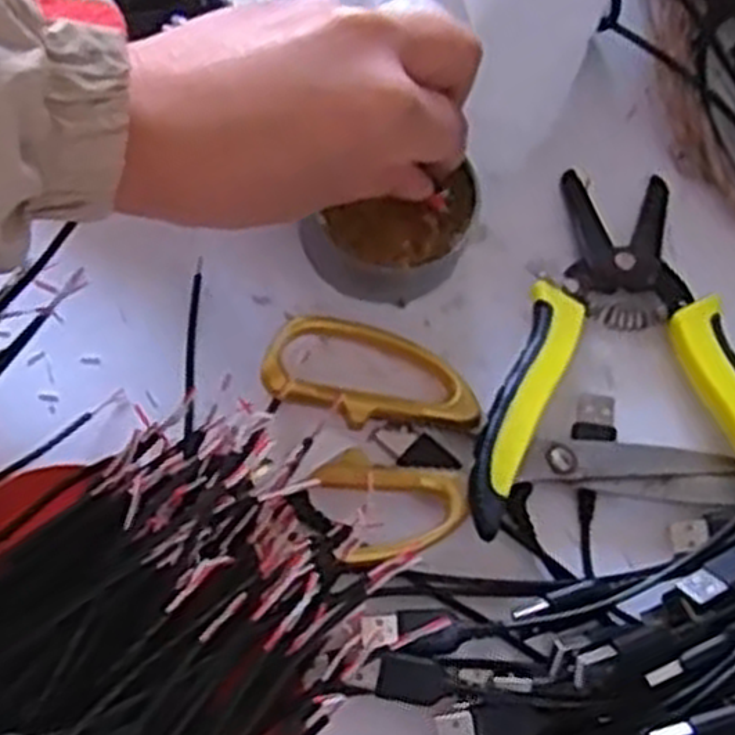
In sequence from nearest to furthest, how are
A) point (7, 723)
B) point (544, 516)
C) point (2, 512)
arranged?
point (7, 723), point (2, 512), point (544, 516)

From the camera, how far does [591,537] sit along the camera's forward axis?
1.291 feet

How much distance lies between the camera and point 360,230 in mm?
421

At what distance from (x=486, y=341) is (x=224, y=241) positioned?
105mm

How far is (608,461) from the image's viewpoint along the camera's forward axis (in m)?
0.397

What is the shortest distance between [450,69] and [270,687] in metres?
0.200

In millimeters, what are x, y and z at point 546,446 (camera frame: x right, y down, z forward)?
(63, 28, 394)

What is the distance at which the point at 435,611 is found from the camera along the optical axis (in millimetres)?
368

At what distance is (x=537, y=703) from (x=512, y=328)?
0.469 ft

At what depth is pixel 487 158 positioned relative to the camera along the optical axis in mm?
435

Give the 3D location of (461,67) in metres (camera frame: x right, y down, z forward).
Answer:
(0.029, -0.095, 0.362)

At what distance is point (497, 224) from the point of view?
440mm

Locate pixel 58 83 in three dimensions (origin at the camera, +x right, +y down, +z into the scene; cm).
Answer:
(-8.2, -7.5, 29.1)

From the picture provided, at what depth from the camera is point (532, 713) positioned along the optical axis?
13.83 inches

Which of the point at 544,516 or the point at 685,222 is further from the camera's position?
the point at 685,222

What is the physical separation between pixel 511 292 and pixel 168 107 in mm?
164

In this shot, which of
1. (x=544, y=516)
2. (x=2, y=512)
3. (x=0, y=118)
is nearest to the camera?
(x=0, y=118)

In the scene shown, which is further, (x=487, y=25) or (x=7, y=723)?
(x=487, y=25)

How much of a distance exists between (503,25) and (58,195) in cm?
18.2

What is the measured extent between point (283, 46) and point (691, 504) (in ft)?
0.695

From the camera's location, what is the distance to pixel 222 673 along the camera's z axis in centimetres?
31.4

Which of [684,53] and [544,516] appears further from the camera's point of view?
[684,53]

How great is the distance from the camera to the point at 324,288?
42.3 cm
